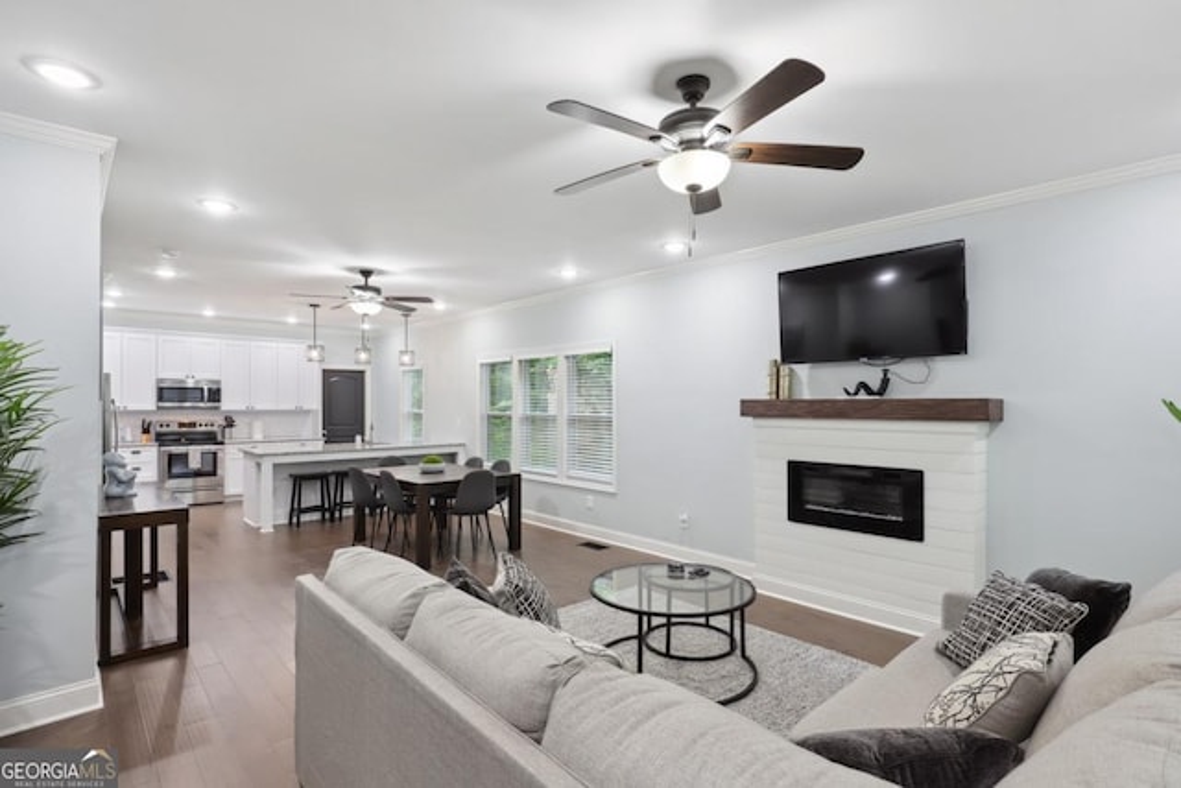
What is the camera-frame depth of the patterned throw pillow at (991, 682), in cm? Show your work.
Edge pixels: (923, 725), (1071, 638)
Physical size across the view ≈ 42.6 cm
Size in pixels = √((1071 - 923)² + (725 - 638)²) = 172 px
Focal length ≈ 600 px
Depth = focal length × physical size / size in pixels = 600 × 42.6 / 172 = 148.6 cm
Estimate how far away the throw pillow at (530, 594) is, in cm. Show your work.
Edge pixels: (498, 555), (560, 626)
Physical size across the view ≈ 33.9 cm
Size in pixels = √((560 - 498)² + (626 - 555)²) = 94 px
Depth = focal length × physical size / size in pixels = 600 × 33.9 / 94 = 216.4 cm
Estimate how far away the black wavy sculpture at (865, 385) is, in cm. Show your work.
Edge pixels: (843, 392), (889, 370)
Physical size across the view ≈ 35.8 cm
Size in pixels = √((889 - 843)² + (392 - 370)²) = 51 px
Depth = focal length × physical size / size in pixels = 600 × 35.8 / 51 = 421.2 cm
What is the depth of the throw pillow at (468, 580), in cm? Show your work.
Edge pixels: (448, 567), (498, 605)
Physical size across the view ≈ 21.8 cm
Size in pixels = √((498 - 448)² + (605 - 567)²) = 63 px
Depth = focal length × physical size / size in pixels = 600 × 21.8 / 63 = 207.6 cm
